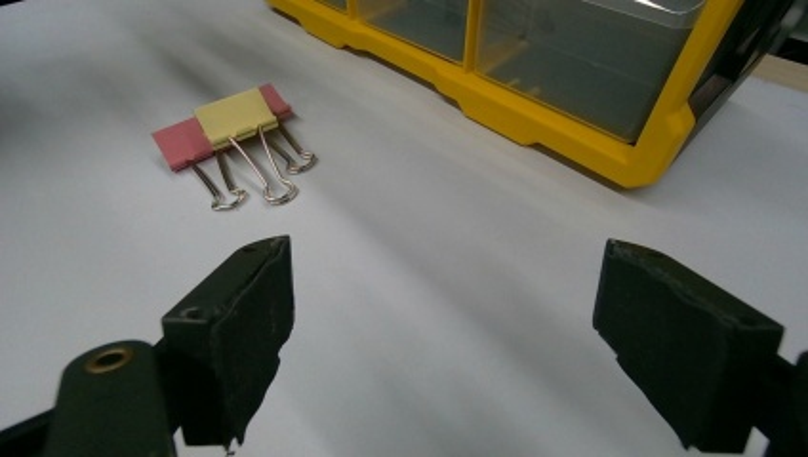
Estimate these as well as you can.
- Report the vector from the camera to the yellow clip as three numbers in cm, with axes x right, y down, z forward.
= (-10.5, -6.6, 25.1)
